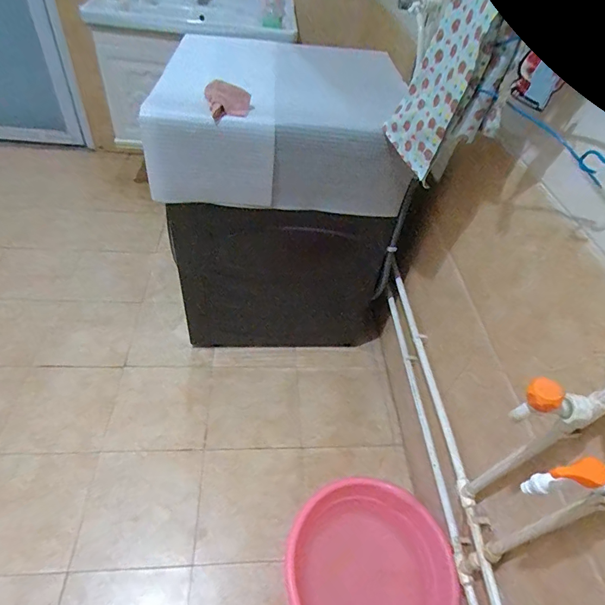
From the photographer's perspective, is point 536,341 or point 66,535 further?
point 66,535

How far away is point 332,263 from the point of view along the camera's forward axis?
1236 mm

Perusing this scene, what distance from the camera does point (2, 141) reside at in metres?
2.142

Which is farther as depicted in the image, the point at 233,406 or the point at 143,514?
the point at 233,406

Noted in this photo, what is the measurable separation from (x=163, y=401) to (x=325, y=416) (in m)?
0.516

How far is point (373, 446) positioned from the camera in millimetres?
1244

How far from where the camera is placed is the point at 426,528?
1016 mm

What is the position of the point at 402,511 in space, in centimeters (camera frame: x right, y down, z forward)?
(25.7, 54.0, 104.3)

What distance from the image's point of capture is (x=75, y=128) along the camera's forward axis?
222.5cm

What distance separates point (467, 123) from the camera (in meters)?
0.730

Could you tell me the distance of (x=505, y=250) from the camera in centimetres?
78.7

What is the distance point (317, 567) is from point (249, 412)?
0.472 meters

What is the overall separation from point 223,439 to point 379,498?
48.5cm

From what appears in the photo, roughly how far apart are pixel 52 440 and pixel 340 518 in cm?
84.1

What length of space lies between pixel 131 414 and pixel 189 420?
0.564 ft

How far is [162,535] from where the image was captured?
103.9cm

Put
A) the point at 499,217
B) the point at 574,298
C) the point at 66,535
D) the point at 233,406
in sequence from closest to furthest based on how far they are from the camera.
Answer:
the point at 574,298
the point at 499,217
the point at 66,535
the point at 233,406

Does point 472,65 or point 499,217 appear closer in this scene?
point 472,65

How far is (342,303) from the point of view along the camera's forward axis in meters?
1.338

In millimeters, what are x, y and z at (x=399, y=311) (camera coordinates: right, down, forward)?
(311, 29, 1297)

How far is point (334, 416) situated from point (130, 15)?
153.5 centimetres

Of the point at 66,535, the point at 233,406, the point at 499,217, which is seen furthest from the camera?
the point at 233,406

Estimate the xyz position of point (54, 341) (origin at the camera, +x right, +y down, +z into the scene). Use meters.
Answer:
(-0.856, 0.134, 1.393)
